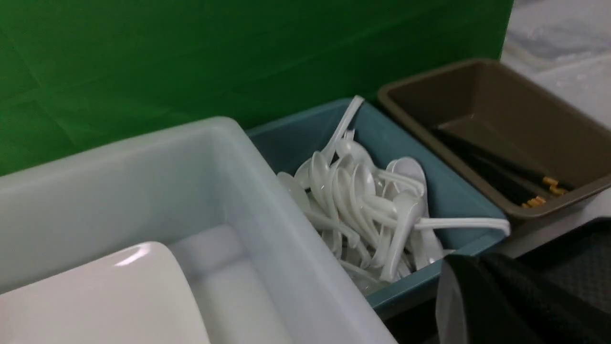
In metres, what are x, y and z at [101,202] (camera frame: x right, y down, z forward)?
(-0.228, 0.028, 0.480)

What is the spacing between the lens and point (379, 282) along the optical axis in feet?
1.42

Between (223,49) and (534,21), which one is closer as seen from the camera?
(223,49)

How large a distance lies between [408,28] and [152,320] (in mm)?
520

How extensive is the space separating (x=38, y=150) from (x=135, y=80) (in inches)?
4.96

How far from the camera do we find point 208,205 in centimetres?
55.4

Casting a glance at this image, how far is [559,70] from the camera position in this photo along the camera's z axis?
2.888 ft

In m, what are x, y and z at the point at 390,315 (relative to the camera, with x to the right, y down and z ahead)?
(0.091, 0.151, 0.471)

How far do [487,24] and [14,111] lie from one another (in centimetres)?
68.7

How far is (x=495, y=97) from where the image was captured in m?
0.71

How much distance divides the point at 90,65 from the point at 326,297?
331 millimetres

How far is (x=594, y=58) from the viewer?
3.006 feet

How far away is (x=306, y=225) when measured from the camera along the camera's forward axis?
38.5 centimetres

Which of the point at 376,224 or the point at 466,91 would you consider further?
the point at 466,91

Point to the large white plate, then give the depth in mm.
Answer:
(105,296), 503 mm

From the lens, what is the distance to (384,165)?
0.60 metres

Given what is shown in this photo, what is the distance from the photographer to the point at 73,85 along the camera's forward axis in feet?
1.46

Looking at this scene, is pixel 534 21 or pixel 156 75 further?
pixel 534 21
